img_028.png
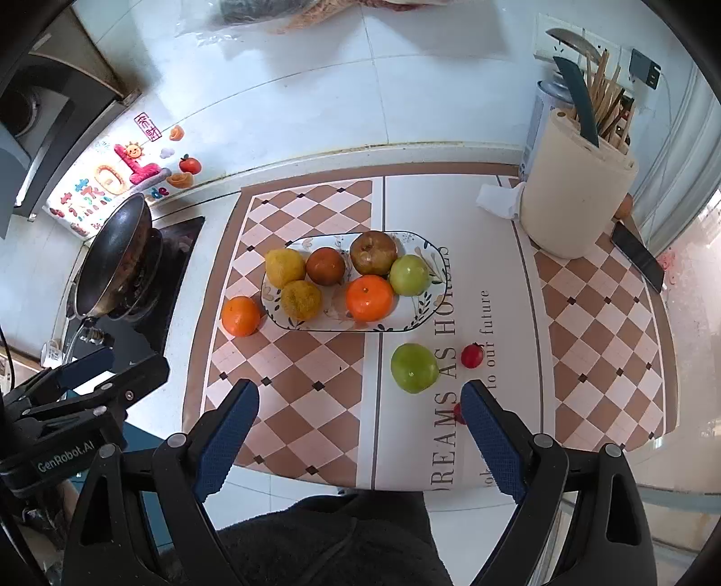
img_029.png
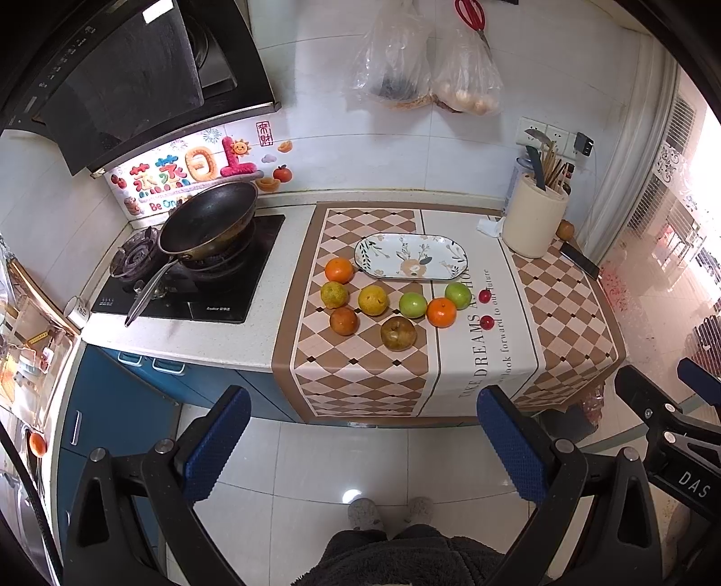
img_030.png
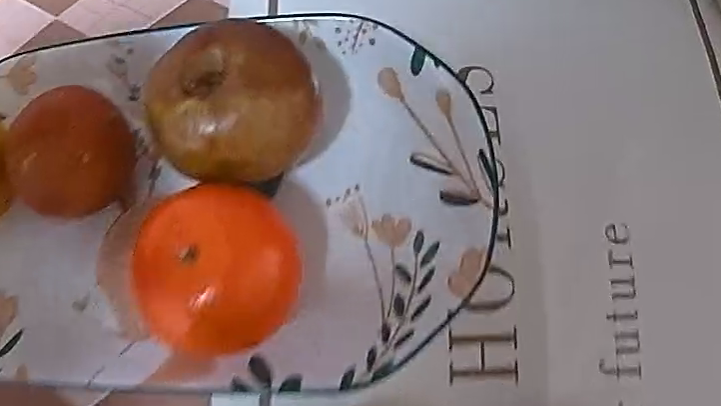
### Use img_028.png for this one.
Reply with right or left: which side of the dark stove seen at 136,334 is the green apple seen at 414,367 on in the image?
right

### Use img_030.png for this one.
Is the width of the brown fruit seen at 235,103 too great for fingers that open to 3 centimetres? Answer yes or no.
yes

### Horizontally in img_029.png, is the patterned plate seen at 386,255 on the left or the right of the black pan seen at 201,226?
right

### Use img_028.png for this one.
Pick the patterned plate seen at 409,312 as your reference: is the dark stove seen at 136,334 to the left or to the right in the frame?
left

